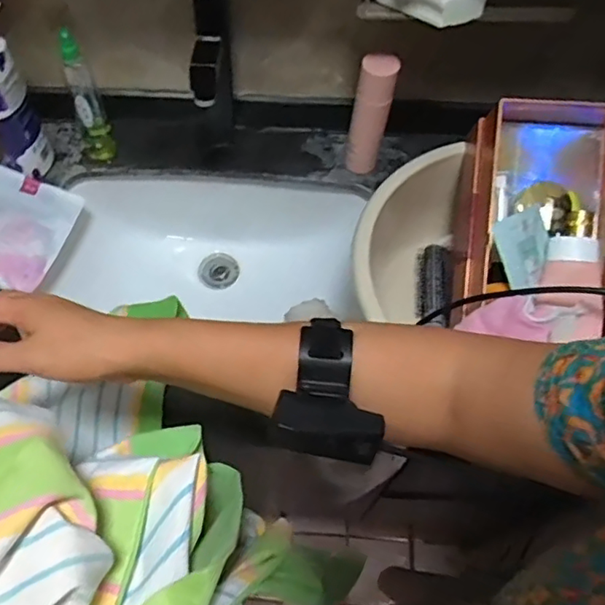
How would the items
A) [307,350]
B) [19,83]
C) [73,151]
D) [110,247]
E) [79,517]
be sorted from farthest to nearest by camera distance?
[110,247]
[73,151]
[19,83]
[307,350]
[79,517]

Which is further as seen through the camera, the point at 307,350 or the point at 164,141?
the point at 164,141

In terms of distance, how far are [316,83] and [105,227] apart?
406 mm

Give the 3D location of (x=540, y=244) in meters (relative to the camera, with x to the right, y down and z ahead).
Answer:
(0.226, -0.055, 0.580)

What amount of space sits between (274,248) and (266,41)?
1.038ft

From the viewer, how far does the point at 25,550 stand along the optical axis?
0.918ft

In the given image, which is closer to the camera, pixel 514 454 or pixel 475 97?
pixel 514 454

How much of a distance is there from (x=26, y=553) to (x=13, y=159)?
0.666 m

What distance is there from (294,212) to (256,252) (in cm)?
10.2

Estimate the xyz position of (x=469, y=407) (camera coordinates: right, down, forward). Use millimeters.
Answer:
(104, 67, 376)

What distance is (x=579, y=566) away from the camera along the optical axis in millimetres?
293

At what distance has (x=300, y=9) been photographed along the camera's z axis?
2.354 feet

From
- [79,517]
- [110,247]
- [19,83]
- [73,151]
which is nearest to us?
[79,517]

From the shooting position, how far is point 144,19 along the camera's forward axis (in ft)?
2.486

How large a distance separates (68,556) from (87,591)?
2.0cm

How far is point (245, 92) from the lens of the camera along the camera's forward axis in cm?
86.2

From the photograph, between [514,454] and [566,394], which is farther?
[514,454]

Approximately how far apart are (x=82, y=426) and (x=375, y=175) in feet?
1.803

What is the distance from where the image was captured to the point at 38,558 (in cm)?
27.9

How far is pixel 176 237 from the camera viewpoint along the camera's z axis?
94.6cm

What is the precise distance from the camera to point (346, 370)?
0.383 meters

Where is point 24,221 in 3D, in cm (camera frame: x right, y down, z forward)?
(-38.7, -11.3, 75.5)

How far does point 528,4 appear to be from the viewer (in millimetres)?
685
